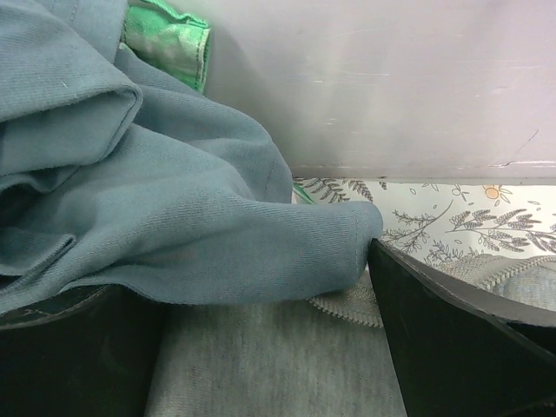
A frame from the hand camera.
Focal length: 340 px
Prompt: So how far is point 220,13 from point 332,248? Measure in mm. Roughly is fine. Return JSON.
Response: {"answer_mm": 153}

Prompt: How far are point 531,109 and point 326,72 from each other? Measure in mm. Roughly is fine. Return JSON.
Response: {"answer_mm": 145}

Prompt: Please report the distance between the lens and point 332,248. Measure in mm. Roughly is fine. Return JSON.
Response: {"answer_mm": 120}

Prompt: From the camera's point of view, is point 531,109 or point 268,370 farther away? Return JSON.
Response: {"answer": "point 531,109"}

